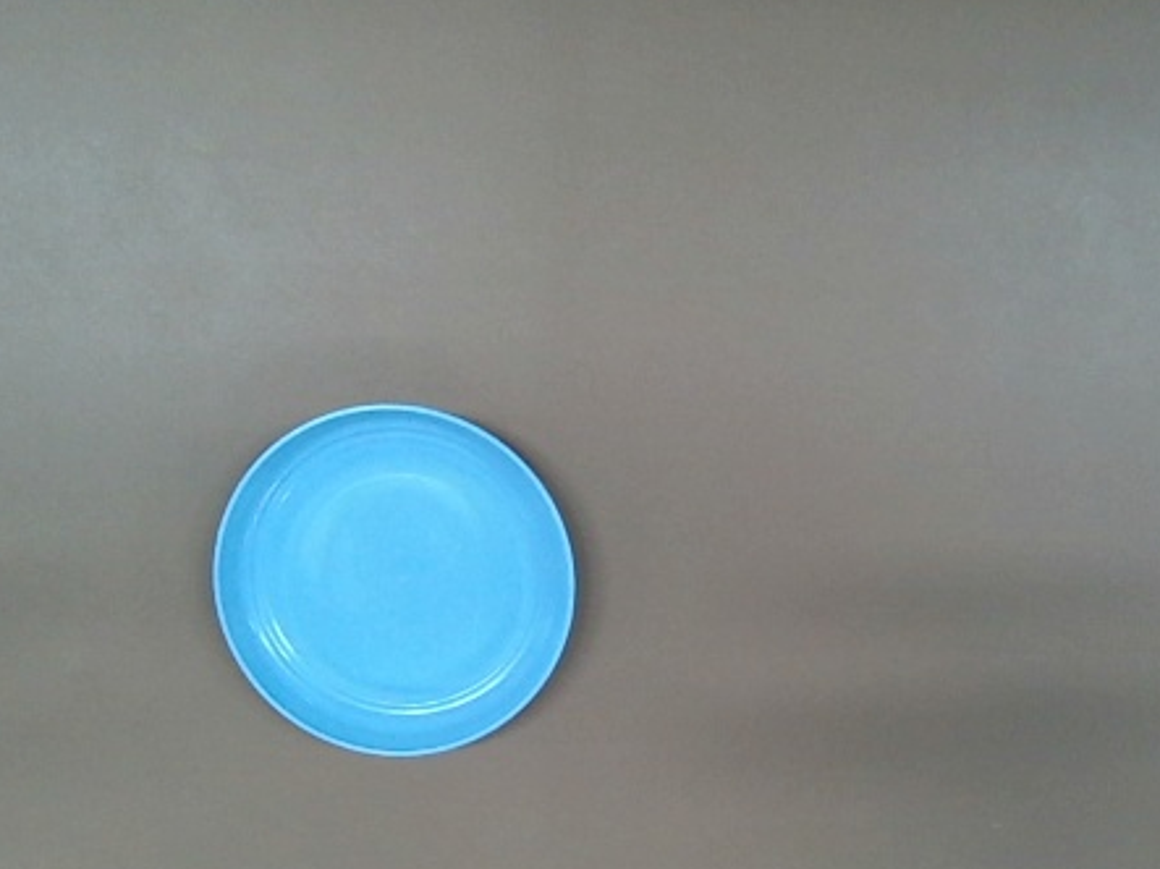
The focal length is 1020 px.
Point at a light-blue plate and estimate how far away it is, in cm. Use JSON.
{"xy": [391, 545], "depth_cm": 57.2}
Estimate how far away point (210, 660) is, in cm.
58.9
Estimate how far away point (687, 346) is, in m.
0.56
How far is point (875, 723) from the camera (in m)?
0.60
